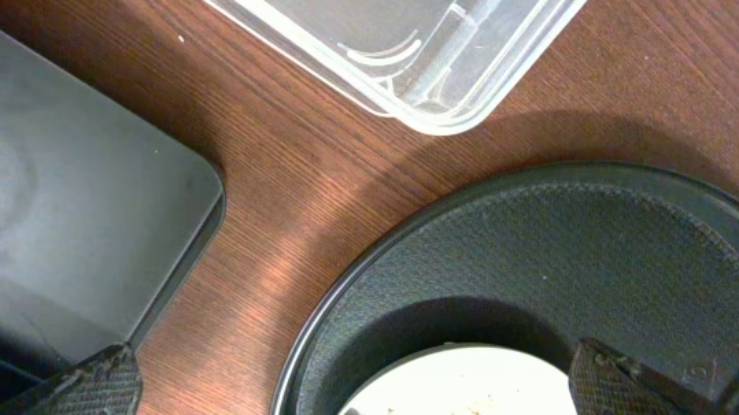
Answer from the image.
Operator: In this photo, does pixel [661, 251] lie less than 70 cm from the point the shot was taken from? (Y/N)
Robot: Y.
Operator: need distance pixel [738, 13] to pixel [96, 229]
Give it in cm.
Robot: About 38.4 cm, straight-line.
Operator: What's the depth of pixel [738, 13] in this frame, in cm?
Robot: Close to 25.8 cm.
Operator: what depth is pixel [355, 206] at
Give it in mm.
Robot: It's about 258 mm away.
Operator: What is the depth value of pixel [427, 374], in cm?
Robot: The depth is 27.0 cm.
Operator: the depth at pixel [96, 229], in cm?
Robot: Close to 24.2 cm.
